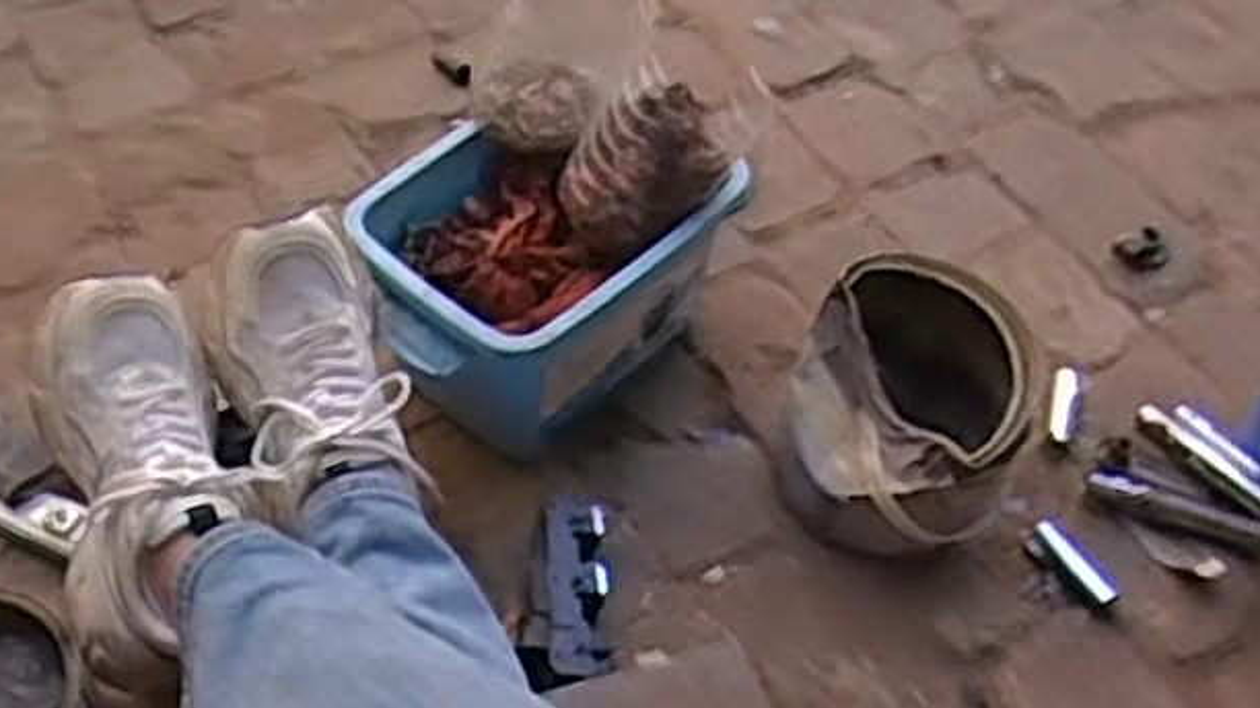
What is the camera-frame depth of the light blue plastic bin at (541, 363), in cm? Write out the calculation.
Edge pixels: (343, 209), (742, 207)
Real span across the line of sight ~ 28.7 cm
Span in pixels = sqrt((742 - 343)**2 + (209 - 207)**2) = 399 px
Focal length ~ 1410 px
Distance = focal length * real span / span in pixels = 1410 * 28.7 / 399 = 101.4 cm
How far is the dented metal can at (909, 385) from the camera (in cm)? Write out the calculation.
Edge pixels: (909, 252), (909, 555)
Real span across the line of sight ~ 20.5 cm
Span in pixels = 555 - 252 = 303 px
Distance = focal length * real span / span in pixels = 1410 * 20.5 / 303 = 95.4 cm
